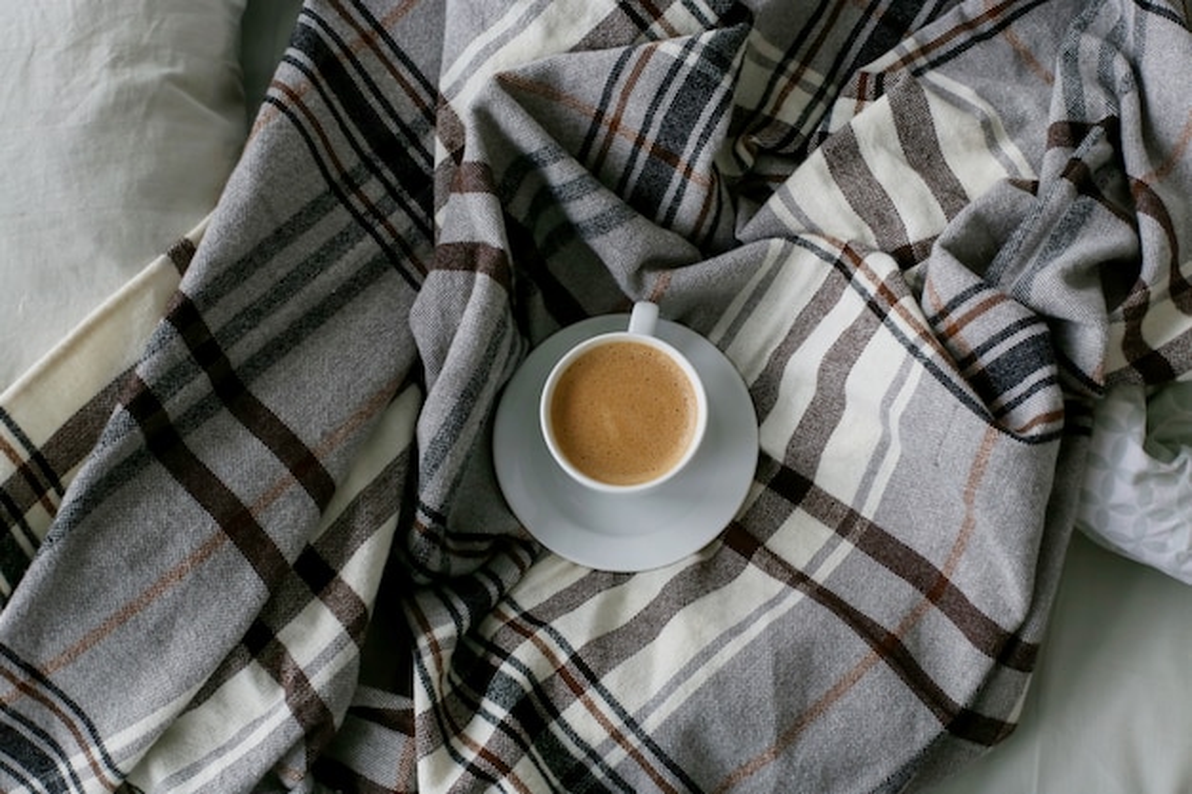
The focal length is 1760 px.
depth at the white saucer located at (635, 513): 38.2 in.
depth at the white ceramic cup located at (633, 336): 37.8 in.
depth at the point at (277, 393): 36.8 in.
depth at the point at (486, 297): 37.1 in.
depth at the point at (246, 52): 41.3 in.
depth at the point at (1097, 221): 36.6 in.
